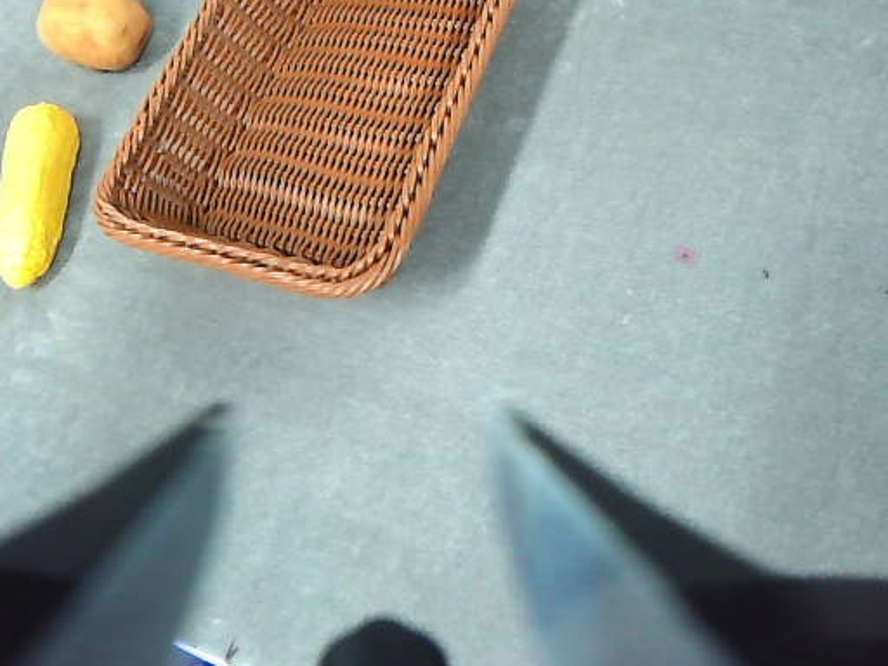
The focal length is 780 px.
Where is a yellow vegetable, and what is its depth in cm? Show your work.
Position in the image: (42, 136)
Edge pixels: (13, 287), (49, 105)
Size in pixels = √((49 − 13)² + (287 − 105)²) = 186 px
True size ≈ 12.4 cm
Depth = focal length × true size ÷ size in pixels = 780 × 12.4 ÷ 186 = 52.0 cm
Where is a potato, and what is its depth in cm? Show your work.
Position in the image: (92, 23)
Edge pixels: (43, 6), (146, 40)
Size in pixels = √((146 − 43)² + (40 − 6)²) = 108 px
True size ≈ 7.5 cm
Depth = focal length × true size ÷ size in pixels = 780 × 7.5 ÷ 108 = 54.2 cm
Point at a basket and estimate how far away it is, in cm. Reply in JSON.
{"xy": [281, 156], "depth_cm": 48.1}
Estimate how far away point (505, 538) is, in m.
0.356
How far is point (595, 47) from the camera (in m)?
0.461
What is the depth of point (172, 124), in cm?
46.7
